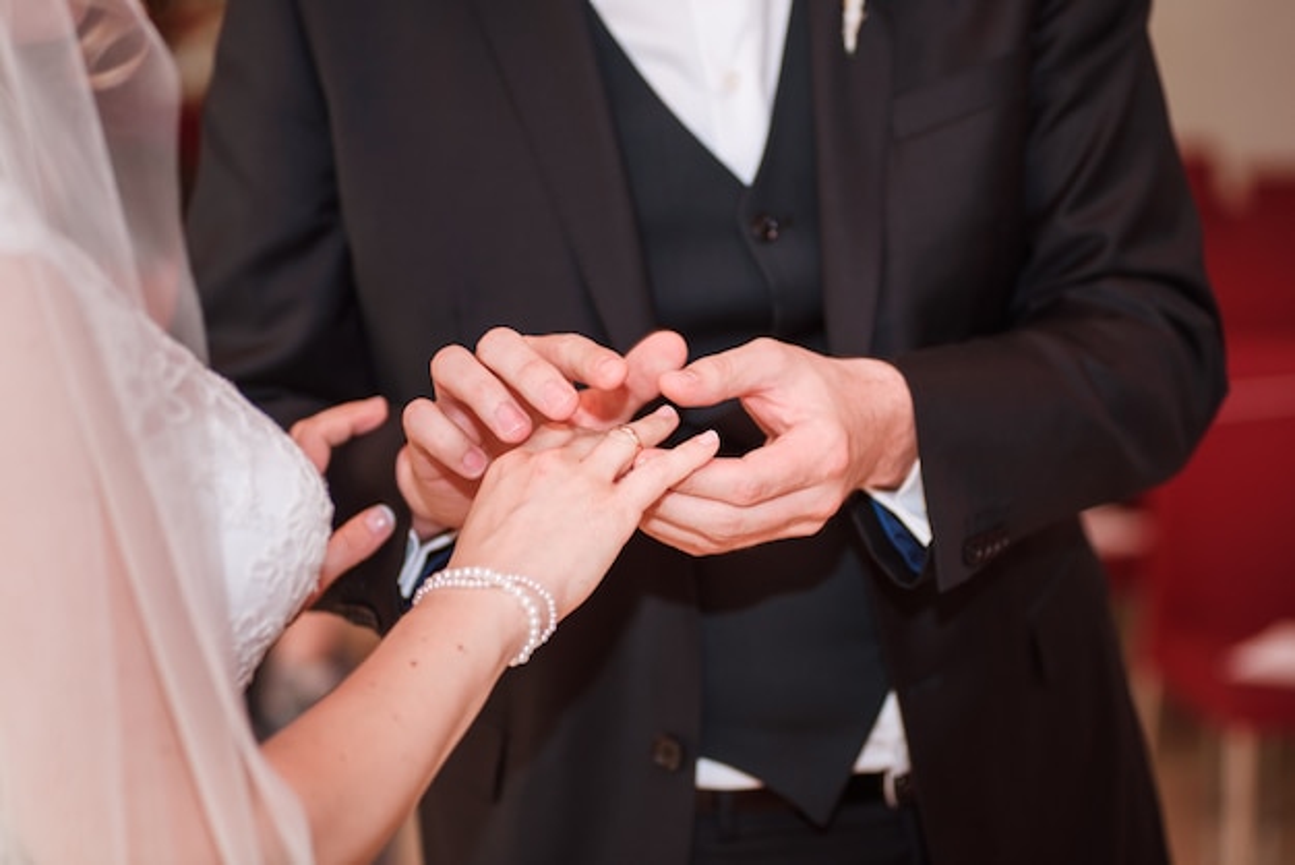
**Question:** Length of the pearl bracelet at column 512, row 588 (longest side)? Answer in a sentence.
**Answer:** It measures roughly 6.2 cm.

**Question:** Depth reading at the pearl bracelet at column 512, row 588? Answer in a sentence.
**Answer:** The depth is 113.2 cm.

